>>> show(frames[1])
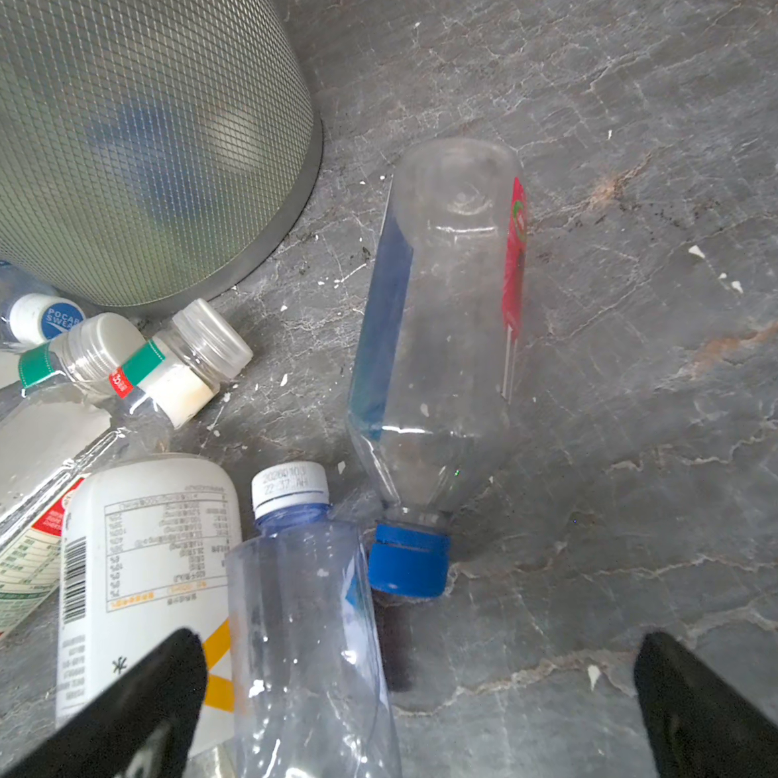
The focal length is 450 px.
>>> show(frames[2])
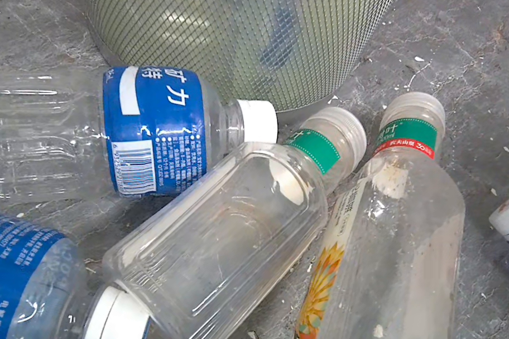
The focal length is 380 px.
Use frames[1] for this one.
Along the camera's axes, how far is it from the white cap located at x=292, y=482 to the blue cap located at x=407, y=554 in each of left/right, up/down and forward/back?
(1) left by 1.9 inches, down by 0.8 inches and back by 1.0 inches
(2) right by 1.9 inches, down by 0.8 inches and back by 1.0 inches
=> (2)
